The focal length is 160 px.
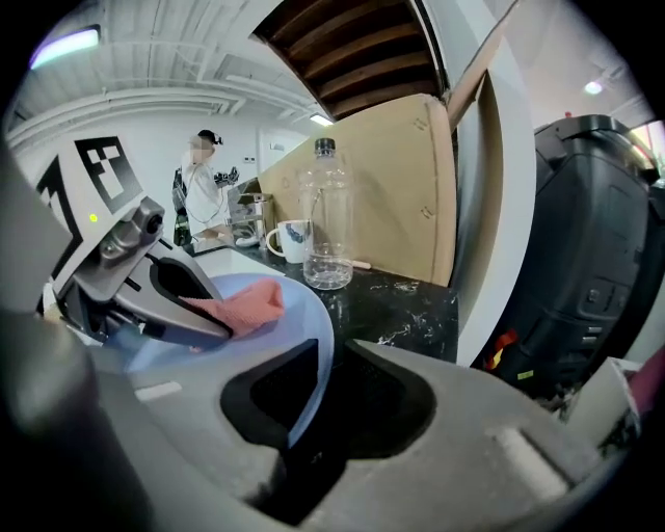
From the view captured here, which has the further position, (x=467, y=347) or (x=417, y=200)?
(x=467, y=347)

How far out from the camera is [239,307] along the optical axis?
0.134 m

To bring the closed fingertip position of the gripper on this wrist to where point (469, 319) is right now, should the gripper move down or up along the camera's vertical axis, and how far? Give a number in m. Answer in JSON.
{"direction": "down", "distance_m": 0.120}

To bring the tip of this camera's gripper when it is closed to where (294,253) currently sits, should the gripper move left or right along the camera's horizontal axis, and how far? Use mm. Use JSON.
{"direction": "left", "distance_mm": 72}

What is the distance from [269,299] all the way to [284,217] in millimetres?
344

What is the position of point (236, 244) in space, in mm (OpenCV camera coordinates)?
(-347, -73, 536)

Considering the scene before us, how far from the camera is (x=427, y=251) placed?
0.236 meters

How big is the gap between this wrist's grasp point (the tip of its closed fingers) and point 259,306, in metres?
0.074

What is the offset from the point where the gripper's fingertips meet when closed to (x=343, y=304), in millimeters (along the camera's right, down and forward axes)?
(26, 4, 108)

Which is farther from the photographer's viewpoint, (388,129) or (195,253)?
(195,253)

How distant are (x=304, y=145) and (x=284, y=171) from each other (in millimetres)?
104

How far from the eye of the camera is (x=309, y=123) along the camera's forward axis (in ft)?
9.051

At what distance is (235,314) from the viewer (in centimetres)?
12.8

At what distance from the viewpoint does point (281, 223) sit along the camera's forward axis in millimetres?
336

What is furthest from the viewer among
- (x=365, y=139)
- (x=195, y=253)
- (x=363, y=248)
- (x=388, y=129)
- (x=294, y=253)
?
(x=195, y=253)

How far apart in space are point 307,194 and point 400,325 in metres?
0.206

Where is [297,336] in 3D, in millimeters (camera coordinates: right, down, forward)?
(-31, 71, 146)

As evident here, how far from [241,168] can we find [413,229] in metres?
2.889

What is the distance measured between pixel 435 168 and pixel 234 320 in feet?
0.984

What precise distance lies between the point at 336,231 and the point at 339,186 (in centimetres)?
6.1

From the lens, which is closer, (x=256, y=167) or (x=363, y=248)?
(x=363, y=248)

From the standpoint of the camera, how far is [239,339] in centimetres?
15.2

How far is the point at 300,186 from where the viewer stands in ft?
0.682

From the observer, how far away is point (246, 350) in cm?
14.4

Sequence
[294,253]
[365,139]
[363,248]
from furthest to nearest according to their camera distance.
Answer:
1. [294,253]
2. [363,248]
3. [365,139]

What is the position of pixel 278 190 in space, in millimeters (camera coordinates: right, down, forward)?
(-143, -209, 412)

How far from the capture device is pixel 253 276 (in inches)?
8.64
